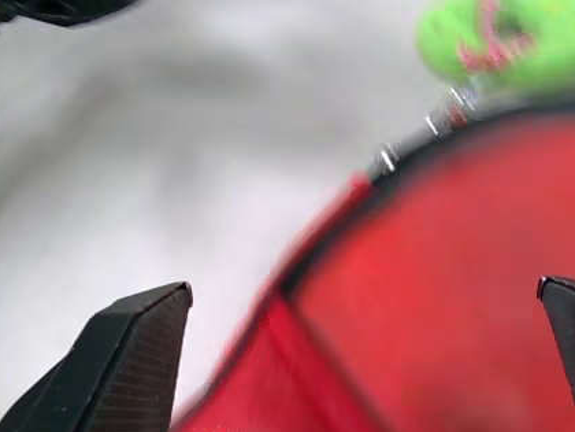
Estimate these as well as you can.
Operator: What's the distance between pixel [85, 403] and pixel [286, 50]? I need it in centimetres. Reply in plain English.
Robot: A string stretched from pixel [85, 403] to pixel [286, 50] would measure 24.8cm.
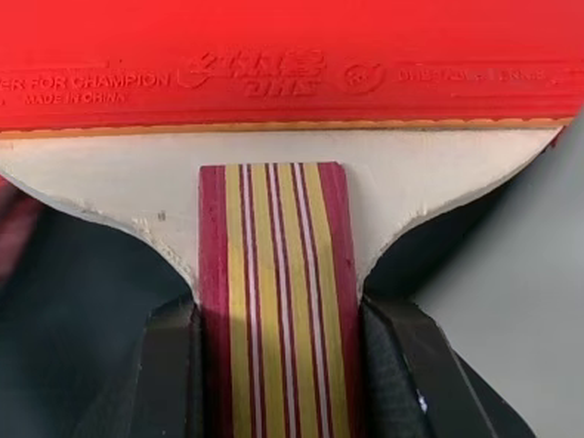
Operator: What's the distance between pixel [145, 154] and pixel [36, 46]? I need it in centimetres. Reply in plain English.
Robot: A string stretched from pixel [145, 154] to pixel [36, 46] would measure 3.0cm.
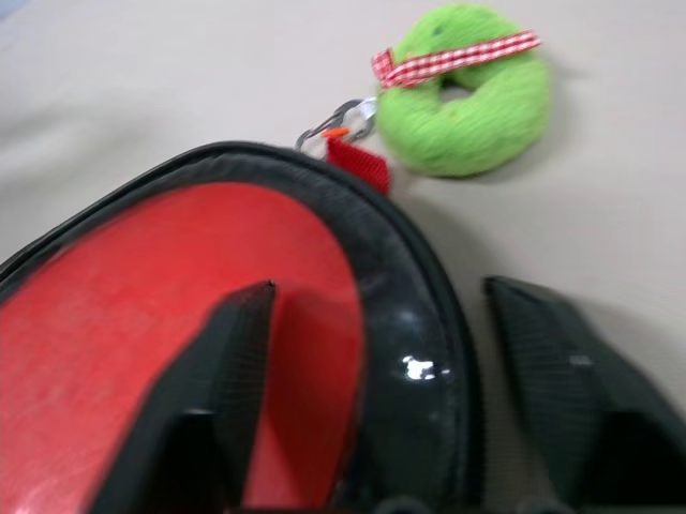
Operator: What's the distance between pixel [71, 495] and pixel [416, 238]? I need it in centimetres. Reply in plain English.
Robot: A string stretched from pixel [71, 495] to pixel [416, 238] would measure 10.3cm.
